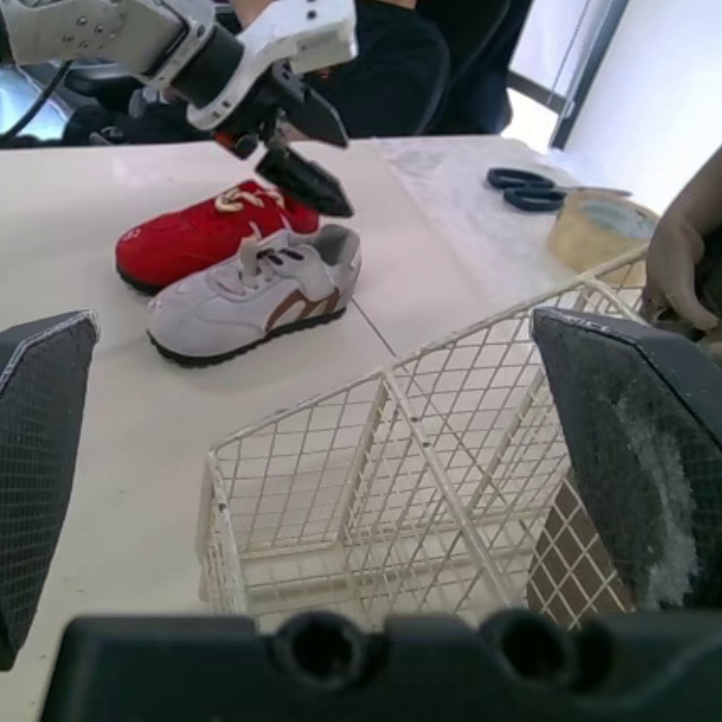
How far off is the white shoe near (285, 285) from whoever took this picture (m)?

0.441 m

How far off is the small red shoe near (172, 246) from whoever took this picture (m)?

0.481 m

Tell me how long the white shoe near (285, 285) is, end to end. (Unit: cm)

16.2 cm

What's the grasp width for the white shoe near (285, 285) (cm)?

6.2 cm

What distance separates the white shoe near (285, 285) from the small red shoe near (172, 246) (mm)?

95 mm

